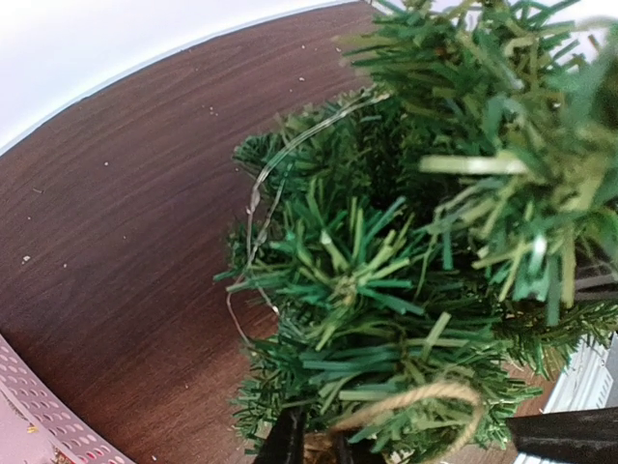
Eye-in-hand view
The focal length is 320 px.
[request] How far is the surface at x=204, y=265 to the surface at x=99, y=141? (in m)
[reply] Looks like 0.211 m.
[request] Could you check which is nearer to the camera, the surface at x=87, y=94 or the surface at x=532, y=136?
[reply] The surface at x=532, y=136 is nearer the lens.
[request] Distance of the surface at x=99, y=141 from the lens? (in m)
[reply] Estimated at 0.317 m.
